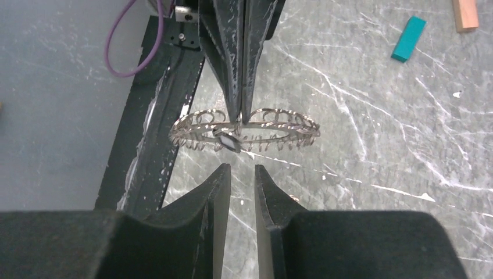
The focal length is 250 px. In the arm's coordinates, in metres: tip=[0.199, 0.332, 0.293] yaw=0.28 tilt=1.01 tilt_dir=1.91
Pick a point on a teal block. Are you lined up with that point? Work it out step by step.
Teal block: pixel (415, 26)
Spot straight below the gripper: (264, 172)
Offset right in the picture ≈ 0.257 m
Offset up in the picture ≈ 0.247 m
Picture right, in the arm's axes = (cos(yaw), sin(yaw)) = (cos(0.28), sin(0.28)) = (0.961, 0.276)
Picture up, in the arm's axes = (-sin(yaw), cos(yaw)) = (-0.276, 0.961)
Move = offset right × picture right + offset up × picture up = 0.257 × (0.961, 0.276) + 0.247 × (-0.276, 0.961) = (0.179, 0.308) m
New position = tip + move = (0.199, 0.332) + (0.179, 0.308) = (0.378, 0.640) m
Length of the move = √(0.179² + 0.308²) = 0.356 m
Lined up (within 0.02 m)? 0.356 ≥ 0.02, so no
